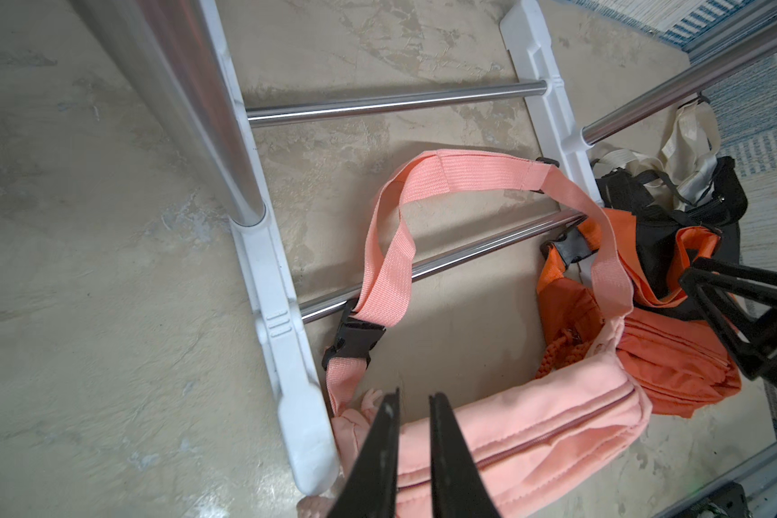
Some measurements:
> Estimate the sideways and vertical offset of the pink bag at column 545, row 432 from the gripper's line of sight. (in cm) Digits only. Count right and up as positive.
(+9.9, -14.3)
> Distance the end effector must still advance to draw even with the pink bag, in cm? Digits only.
8.4
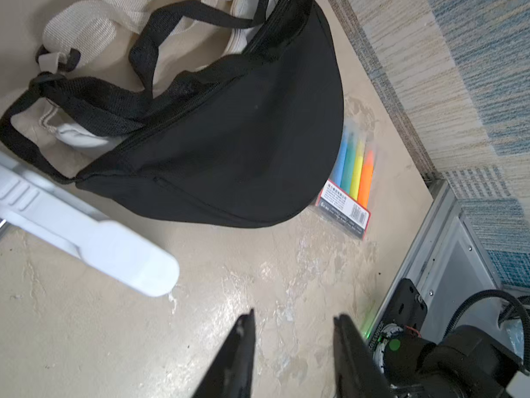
> Distance the end effector must still advance to draw even with the black bag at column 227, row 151, in cm? Digits only.
19.0
